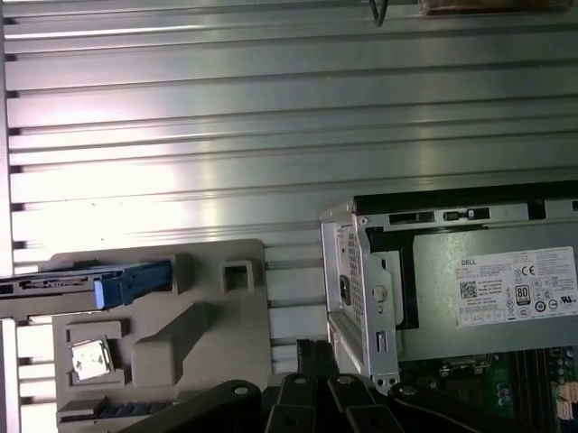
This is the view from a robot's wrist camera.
Question: How far do you reckon pixel [187, 305] is from pixel [513, 273] (metres)?
Answer: 0.286

Question: How far do you reckon pixel [130, 51] is from pixel [428, 204] (metres)?
Answer: 0.348

Question: How far do you reckon pixel [323, 321] is from pixel [273, 108] (metres)?
Answer: 0.231

Question: please estimate depth for pixel [130, 51]
Answer in metres.
Answer: 0.378

